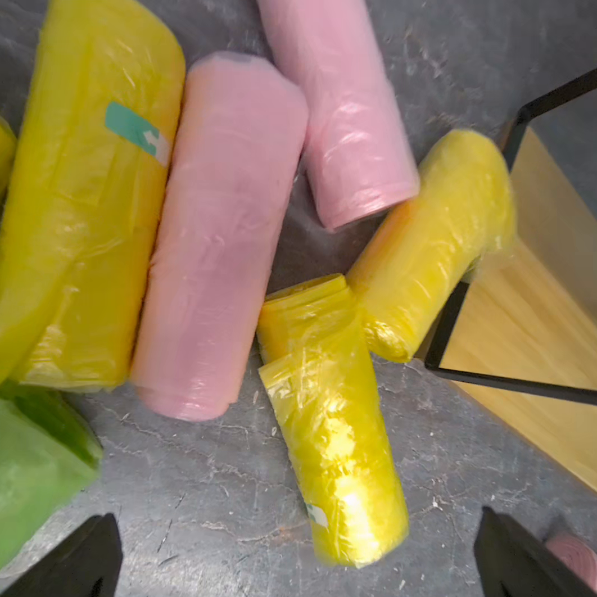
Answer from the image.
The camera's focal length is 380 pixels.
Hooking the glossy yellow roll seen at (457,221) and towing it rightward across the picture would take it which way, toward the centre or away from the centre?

away from the centre

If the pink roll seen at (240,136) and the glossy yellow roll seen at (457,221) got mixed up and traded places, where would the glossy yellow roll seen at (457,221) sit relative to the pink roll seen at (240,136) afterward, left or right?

left

